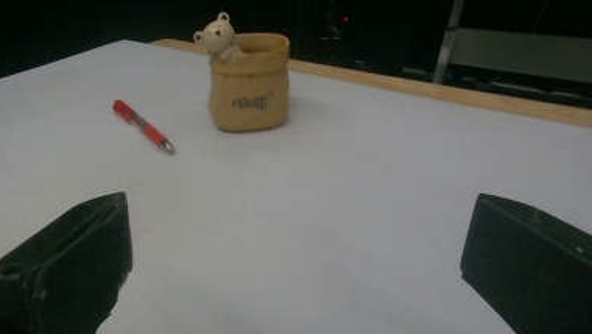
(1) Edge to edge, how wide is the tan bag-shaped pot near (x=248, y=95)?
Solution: Approximately 70mm
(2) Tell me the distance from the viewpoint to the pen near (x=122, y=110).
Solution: Approximately 380mm
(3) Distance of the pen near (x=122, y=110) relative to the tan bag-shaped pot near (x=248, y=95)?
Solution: Approximately 159mm
